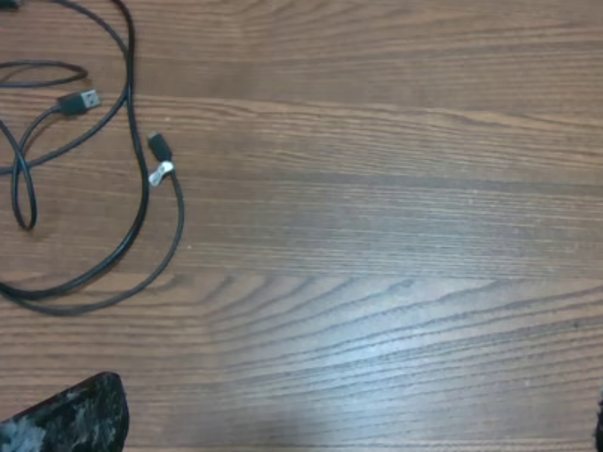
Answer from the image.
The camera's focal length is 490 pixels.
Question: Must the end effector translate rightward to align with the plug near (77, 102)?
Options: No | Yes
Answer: No

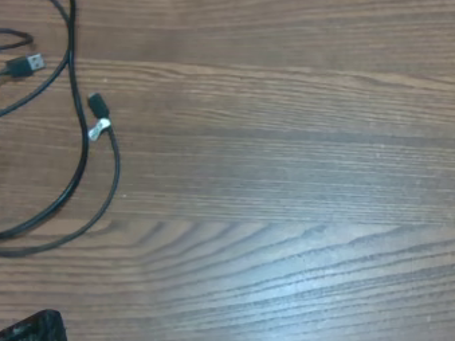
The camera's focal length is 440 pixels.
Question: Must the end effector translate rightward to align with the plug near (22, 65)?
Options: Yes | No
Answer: No

